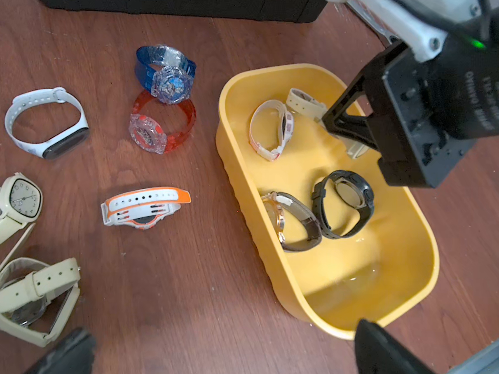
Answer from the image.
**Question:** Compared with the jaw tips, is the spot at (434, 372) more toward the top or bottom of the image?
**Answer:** bottom

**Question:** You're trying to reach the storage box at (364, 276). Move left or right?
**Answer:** right

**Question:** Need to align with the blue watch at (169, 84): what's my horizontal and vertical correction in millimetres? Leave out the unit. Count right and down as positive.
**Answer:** -60, -37

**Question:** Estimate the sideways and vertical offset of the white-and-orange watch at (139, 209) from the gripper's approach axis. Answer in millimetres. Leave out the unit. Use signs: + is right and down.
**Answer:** -76, 43

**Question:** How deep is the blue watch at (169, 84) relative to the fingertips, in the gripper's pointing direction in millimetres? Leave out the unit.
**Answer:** 222

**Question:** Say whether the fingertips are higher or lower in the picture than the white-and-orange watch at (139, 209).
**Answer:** lower

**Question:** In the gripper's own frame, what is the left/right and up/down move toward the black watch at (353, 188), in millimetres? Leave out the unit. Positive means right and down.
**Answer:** 135, 63

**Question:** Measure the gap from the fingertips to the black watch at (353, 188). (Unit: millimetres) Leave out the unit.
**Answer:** 249

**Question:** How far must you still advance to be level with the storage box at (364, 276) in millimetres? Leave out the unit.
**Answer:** 152

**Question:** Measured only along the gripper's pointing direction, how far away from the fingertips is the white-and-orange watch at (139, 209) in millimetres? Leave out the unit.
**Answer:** 132

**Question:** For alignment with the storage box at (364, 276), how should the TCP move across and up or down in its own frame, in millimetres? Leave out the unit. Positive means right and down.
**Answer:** 142, 135

